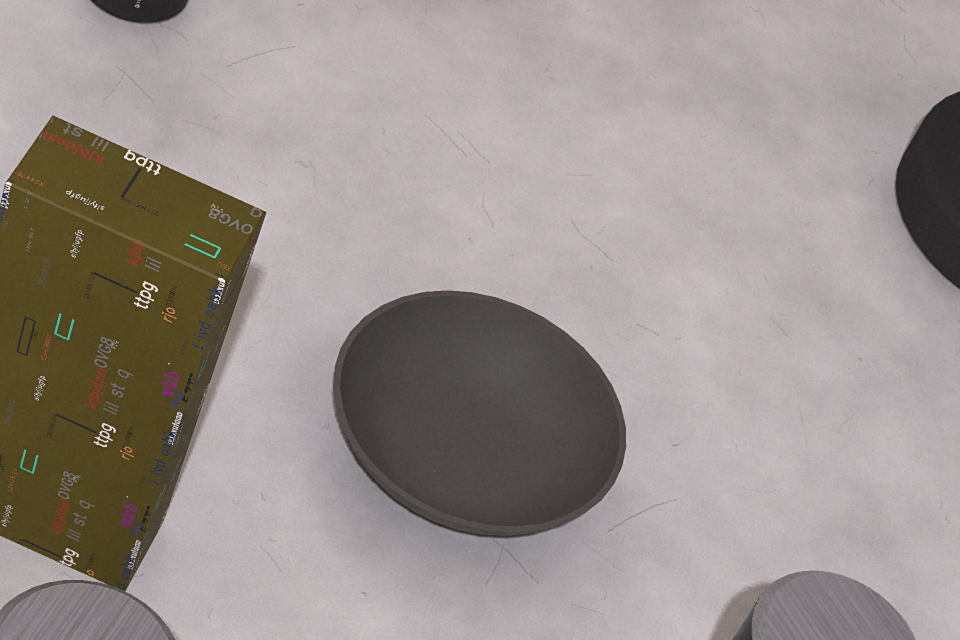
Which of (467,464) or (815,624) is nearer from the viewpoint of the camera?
(815,624)

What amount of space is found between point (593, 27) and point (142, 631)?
1.799 feet

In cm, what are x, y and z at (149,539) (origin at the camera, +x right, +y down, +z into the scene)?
(-12.9, 8.6, 100.8)

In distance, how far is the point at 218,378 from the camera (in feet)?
3.576

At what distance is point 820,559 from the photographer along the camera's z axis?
1.121 m

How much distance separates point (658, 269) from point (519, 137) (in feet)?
0.315

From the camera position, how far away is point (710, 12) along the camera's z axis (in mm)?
1343

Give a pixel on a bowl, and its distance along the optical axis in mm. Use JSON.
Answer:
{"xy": [479, 413], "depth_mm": 1114}

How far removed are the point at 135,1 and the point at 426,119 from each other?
0.147 meters

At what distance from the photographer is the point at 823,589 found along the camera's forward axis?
947mm

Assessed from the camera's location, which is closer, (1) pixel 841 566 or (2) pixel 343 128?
(1) pixel 841 566

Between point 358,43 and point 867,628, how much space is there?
0.443 metres

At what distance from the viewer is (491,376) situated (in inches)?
44.25

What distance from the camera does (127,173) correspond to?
0.891m

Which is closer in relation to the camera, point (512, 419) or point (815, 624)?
point (815, 624)

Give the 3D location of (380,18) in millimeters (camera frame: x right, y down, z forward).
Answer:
(-49, -148, 1267)

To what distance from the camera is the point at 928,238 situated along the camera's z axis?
1.258m

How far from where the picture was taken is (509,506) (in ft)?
3.559
